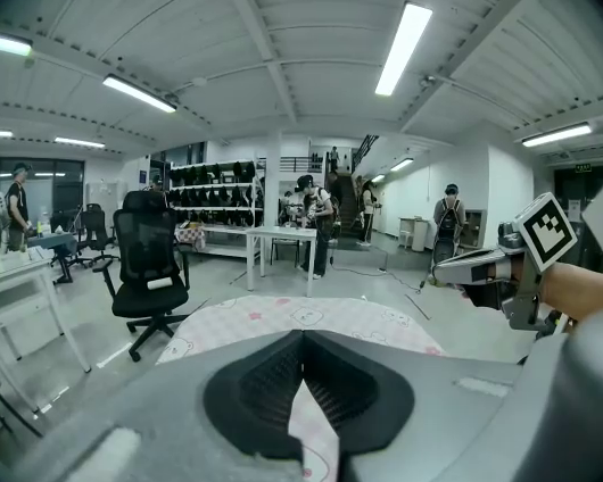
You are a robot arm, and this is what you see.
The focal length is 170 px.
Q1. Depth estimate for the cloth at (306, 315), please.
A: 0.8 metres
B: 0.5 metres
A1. B

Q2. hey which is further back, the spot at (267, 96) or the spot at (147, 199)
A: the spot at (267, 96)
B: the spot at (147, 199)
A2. A

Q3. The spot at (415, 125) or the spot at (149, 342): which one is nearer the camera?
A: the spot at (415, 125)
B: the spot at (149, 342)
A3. B

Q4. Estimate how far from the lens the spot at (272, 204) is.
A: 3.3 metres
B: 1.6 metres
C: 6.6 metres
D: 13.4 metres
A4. A

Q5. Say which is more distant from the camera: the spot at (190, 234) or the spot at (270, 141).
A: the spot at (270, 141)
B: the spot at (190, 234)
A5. A

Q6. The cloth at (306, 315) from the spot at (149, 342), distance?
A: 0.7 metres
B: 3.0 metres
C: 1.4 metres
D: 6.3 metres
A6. C

